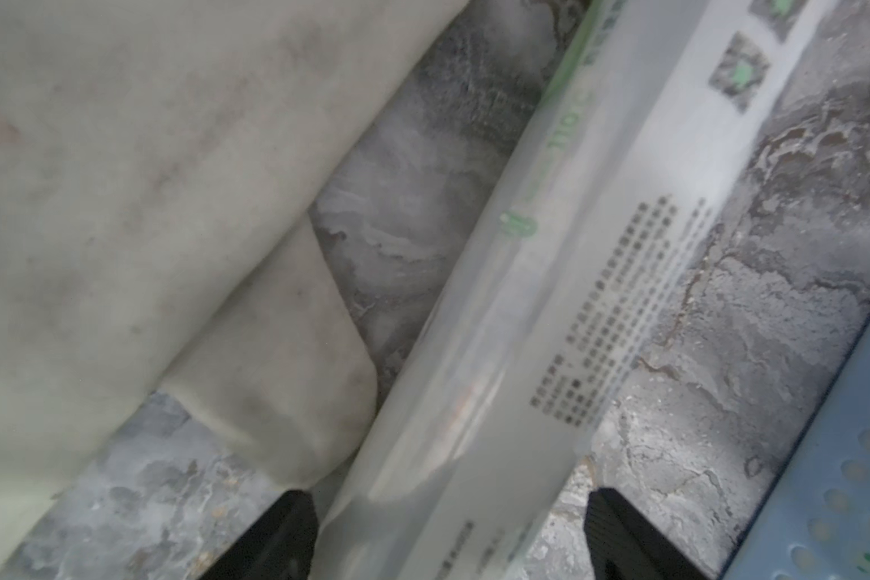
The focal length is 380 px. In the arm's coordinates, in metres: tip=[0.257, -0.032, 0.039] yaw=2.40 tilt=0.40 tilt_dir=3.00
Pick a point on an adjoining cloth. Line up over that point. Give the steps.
Adjoining cloth: pixel (123, 215)
Where the gripper would land: (453, 516)
Offset right in the image ≈ -0.062 m
Offset up in the image ≈ 0.069 m
Image right, in the arm's axes = (cos(yaw), sin(yaw)) = (cos(2.40), sin(2.40)) = (-0.737, 0.675)
Image up, in the arm's axes = (-sin(yaw), cos(yaw)) = (-0.675, -0.737)
Move = offset right × image right + offset up × image up = -0.062 × (-0.737, 0.675) + 0.069 × (-0.675, -0.737) = (-0.001, -0.093) m
Goal = tip + move = (0.257, -0.032) + (-0.001, -0.093) = (0.256, -0.125) m
Length of the move = √((-0.001)² + (-0.093)²) = 0.093 m
Lined up already (within 0.02 m)? 0.093 ≥ 0.02, so no
